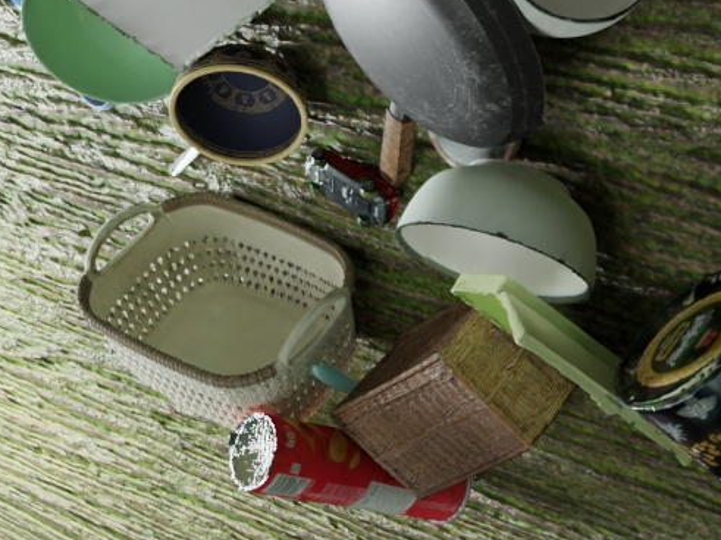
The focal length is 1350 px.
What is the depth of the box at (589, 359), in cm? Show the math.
Edge pixels: (456, 280), (698, 466)
True span ≈ 23.0 cm
Span in pixels = √((698 - 456)² + (466 - 280)²) = 305 px
Depth = focal length × true span / span in pixels = 1350 × 23.0 / 305 = 101.8 cm
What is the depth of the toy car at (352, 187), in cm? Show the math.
Edge pixels: (309, 154), (396, 215)
True span ≈ 8.9 cm
Span in pixels = √((396 - 309)² + (215 - 154)²) = 106 px
Depth = focal length × true span / span in pixels = 1350 × 8.9 / 106 = 113.3 cm
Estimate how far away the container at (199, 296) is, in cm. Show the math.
Edge pixels: (79, 308), (353, 308)
True span ≈ 25.0 cm
Span in pixels = 353 - 79 = 274 px
Depth = focal length × true span / span in pixels = 1350 × 25.0 / 274 = 123.2 cm
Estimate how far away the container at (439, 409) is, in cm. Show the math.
Edge pixels: (511, 336), (383, 469)
True span ≈ 15.7 cm
Span in pixels = √((511 - 383)² + (469 - 336)²) = 185 px
Depth = focal length × true span / span in pixels = 1350 × 15.7 / 185 = 114.6 cm
